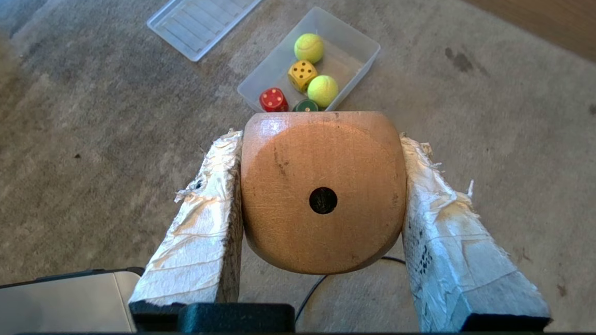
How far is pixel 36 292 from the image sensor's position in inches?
16.03

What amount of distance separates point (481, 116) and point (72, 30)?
1.000m

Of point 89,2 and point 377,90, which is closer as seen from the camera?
point 377,90

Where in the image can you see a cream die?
(323,191)

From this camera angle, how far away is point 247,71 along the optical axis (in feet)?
2.512

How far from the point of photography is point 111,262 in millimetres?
657

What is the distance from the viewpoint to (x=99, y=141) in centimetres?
73.3

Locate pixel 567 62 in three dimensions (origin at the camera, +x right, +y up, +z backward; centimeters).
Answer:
(58.9, 23.0, -73.3)

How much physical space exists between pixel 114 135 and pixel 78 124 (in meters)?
0.096

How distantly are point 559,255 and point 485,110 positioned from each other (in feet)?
1.020

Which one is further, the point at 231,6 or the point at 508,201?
the point at 231,6

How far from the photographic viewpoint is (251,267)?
64.0 cm

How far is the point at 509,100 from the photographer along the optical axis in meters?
0.713

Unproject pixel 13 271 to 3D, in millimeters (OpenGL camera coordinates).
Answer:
(-581, -212, -662)

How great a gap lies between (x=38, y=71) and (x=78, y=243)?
45.5cm

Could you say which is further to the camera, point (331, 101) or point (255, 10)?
point (255, 10)

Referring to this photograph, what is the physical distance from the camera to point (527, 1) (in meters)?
0.786

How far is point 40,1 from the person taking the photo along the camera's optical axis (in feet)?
2.819
